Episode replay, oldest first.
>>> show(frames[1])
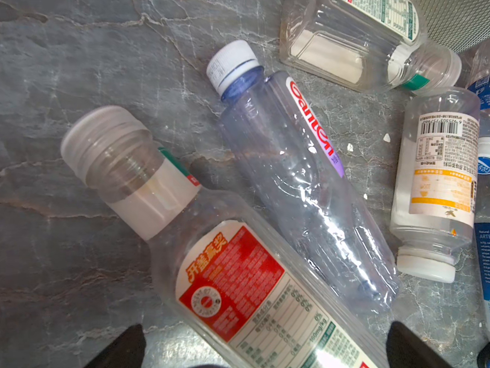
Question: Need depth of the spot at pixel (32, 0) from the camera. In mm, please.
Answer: 162 millimeters

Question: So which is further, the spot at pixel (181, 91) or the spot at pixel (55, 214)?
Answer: the spot at pixel (181, 91)

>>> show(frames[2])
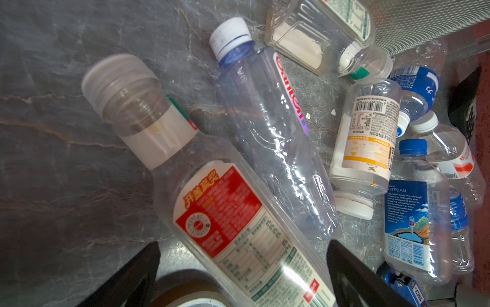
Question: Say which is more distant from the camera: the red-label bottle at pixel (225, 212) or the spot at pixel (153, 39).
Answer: the spot at pixel (153, 39)

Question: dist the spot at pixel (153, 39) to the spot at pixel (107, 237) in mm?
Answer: 145 millimeters

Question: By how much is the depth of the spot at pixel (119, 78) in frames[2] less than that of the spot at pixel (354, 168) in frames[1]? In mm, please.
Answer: 123 millimeters

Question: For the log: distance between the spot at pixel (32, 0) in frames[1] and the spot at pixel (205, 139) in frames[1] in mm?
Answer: 122 millimeters

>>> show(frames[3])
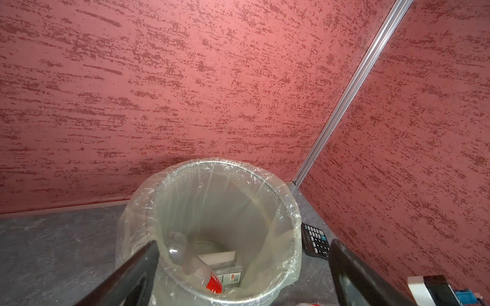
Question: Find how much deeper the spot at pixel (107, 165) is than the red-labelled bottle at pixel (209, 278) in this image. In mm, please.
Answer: 139 millimeters

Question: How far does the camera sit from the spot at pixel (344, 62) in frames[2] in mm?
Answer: 187 millimeters

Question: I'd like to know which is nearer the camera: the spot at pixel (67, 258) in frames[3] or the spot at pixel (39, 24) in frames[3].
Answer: the spot at pixel (39, 24) in frames[3]

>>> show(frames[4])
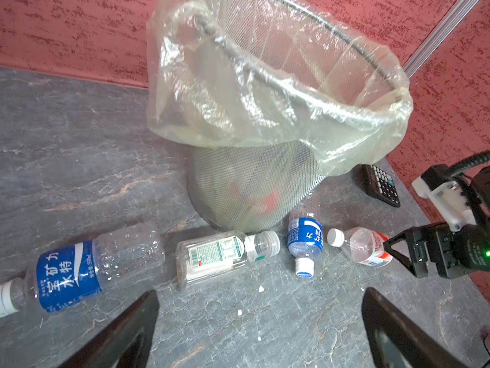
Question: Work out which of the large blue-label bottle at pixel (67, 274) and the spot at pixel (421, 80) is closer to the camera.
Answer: the large blue-label bottle at pixel (67, 274)

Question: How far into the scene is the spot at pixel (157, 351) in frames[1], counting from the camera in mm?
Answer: 153 millimeters

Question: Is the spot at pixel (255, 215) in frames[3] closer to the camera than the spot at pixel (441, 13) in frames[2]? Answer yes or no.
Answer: no

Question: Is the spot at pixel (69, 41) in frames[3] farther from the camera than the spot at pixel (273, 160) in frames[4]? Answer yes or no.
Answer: yes

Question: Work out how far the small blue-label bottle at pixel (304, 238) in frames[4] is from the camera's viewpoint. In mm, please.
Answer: 352 millimeters

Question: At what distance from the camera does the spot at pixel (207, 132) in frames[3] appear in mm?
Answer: 557 millimeters

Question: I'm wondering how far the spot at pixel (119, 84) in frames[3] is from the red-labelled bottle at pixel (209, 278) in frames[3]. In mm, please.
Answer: 440 millimeters

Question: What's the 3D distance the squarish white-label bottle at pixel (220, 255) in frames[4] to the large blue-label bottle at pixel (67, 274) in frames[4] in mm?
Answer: 166 millimeters

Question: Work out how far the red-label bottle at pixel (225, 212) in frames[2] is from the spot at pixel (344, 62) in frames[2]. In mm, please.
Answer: 195 millimeters

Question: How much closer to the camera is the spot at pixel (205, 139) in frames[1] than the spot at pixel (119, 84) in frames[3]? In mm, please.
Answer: 208 millimeters

